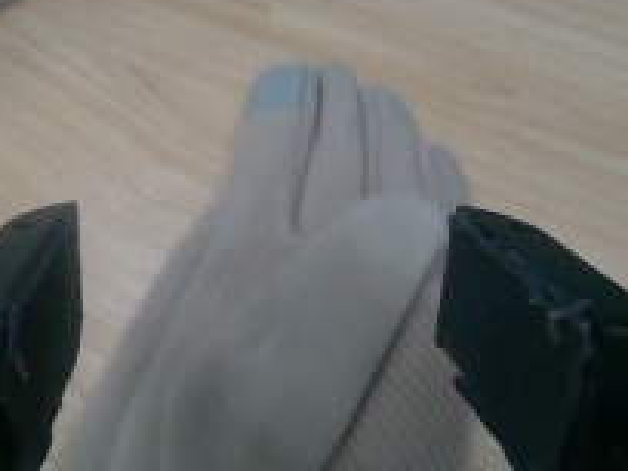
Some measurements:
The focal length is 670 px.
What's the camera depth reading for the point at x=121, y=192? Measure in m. 0.204 metres.
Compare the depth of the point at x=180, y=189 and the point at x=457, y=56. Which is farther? The point at x=457, y=56.
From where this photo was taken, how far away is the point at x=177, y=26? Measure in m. 0.259 metres.
